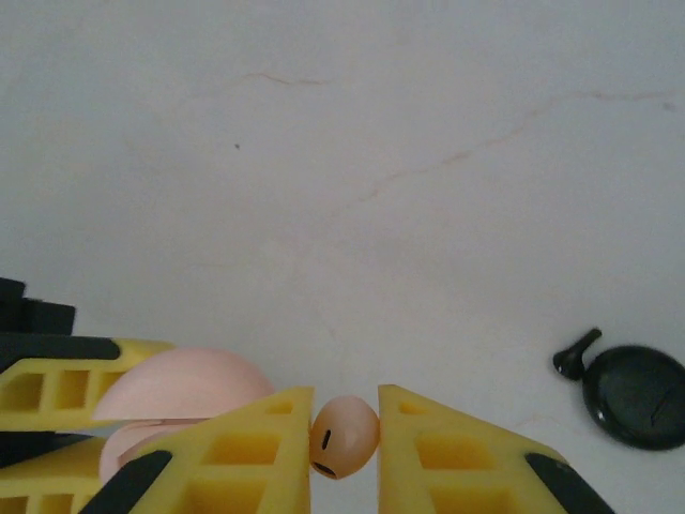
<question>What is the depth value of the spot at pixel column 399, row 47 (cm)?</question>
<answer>32.4</answer>
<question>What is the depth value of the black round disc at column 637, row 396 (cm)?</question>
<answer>19.7</answer>
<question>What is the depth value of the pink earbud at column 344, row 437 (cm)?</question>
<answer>8.0</answer>
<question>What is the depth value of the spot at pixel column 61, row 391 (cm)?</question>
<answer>11.9</answer>
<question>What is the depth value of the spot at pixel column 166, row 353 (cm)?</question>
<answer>10.7</answer>
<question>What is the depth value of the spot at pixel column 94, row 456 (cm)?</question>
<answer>13.2</answer>
